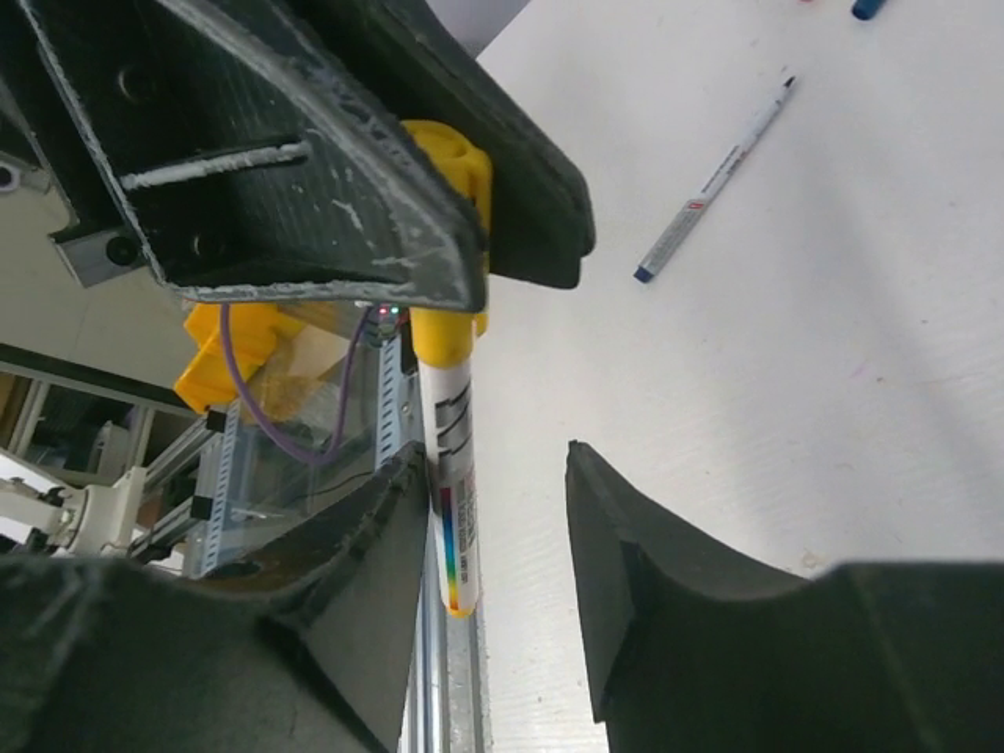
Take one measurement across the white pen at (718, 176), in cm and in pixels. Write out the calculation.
Actual size ≈ 13.6 cm
Opposite edges: (640, 281), (793, 76)
Size in the image = sqrt((793 - 640)^2 + (281 - 76)^2) = 256 px
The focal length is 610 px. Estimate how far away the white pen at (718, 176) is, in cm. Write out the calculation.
Depth = focal length * actual size / size in the image = 610 * 13.6 / 256 = 32.4 cm
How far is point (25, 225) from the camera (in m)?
2.337
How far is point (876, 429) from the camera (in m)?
0.251
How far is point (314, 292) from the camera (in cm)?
10.2
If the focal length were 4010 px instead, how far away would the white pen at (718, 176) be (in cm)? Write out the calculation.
Depth = focal length * actual size / size in the image = 4010 * 13.6 / 256 = 213.0 cm
